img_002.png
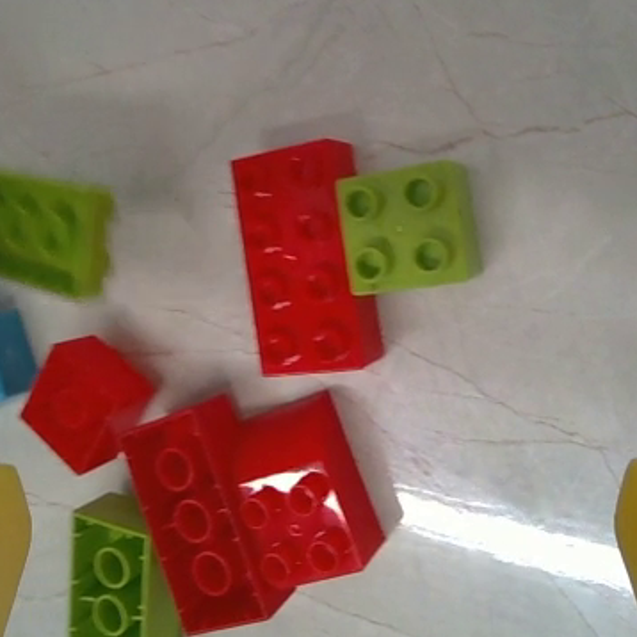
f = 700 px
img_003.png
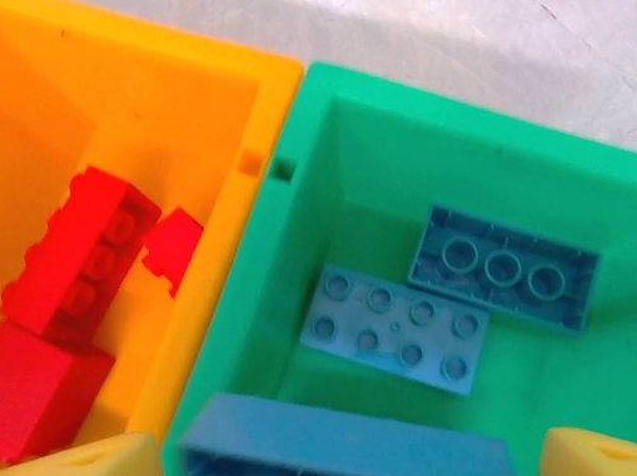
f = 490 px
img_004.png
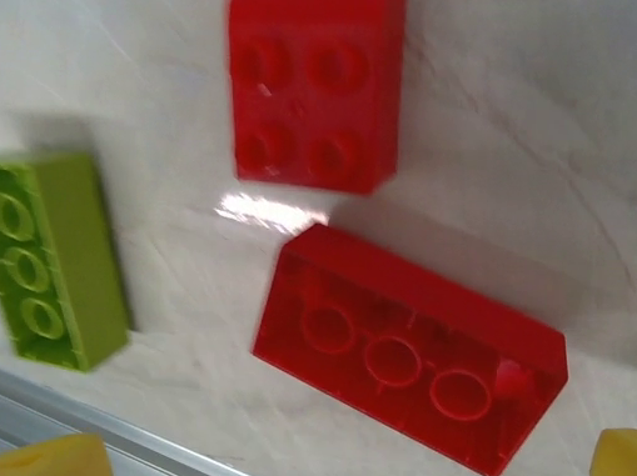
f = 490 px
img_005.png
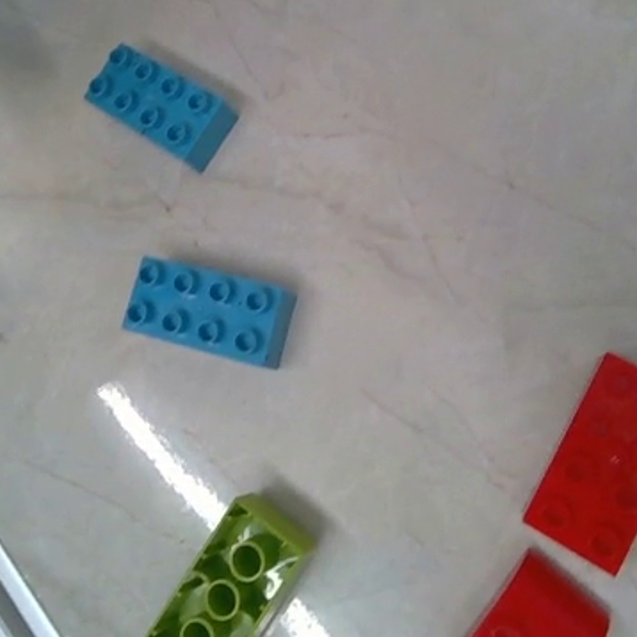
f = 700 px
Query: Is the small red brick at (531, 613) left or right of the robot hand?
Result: right
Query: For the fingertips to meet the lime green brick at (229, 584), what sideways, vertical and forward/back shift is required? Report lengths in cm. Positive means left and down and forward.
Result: (3, 15, 10)
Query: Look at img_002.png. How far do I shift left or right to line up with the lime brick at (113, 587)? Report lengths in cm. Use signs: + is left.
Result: 6
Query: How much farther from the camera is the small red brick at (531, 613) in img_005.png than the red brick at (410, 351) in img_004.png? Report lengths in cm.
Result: 11
